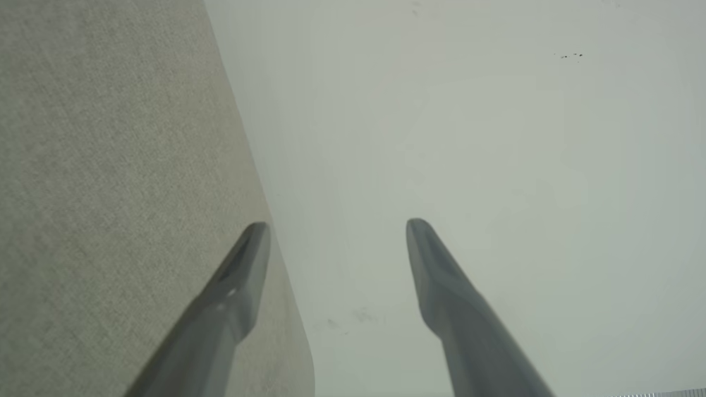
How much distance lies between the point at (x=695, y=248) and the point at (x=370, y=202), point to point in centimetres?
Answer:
83.1 cm
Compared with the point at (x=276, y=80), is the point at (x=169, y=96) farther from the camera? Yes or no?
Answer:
no
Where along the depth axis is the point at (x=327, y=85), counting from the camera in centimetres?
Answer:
59.0 cm
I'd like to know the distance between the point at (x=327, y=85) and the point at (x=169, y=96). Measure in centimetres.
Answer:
36.8 cm
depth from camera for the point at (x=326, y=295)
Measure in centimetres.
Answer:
88.5 cm
